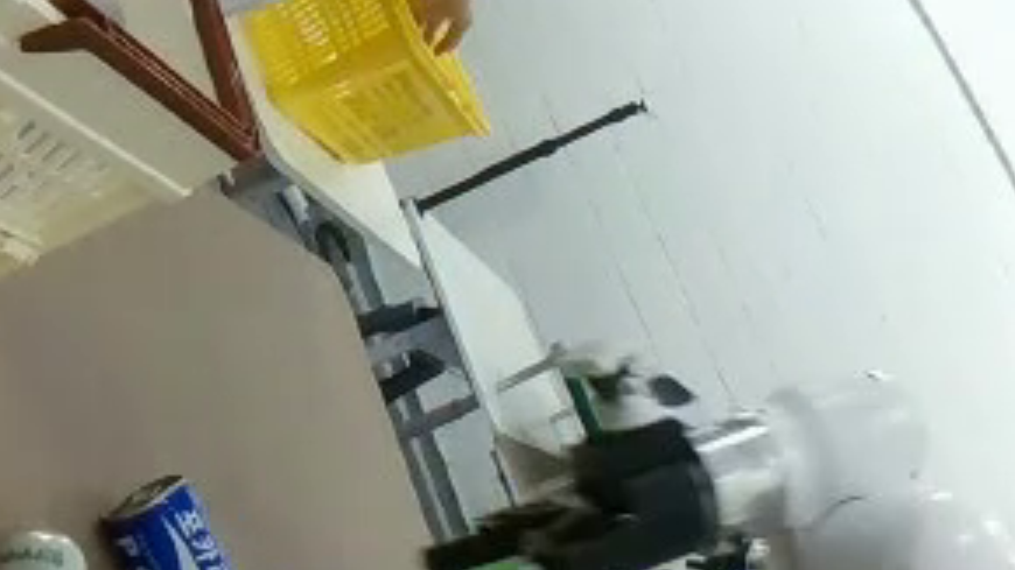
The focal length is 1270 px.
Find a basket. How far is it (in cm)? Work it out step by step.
Pixel: (351, 64)
Edges: (286, 113), (423, 43)
Apparent size = √((423 − 286)² + (113 − 43)²) = 154 px
Physical size ≈ 19.7 cm
Depth = focal length × physical size ÷ apparent size = 1270 × 19.7 ÷ 154 = 162.5 cm
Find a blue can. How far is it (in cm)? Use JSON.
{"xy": [162, 543], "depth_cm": 67.7}
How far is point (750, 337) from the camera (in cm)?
444.3
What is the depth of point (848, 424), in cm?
78.4
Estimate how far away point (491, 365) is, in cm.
321.2
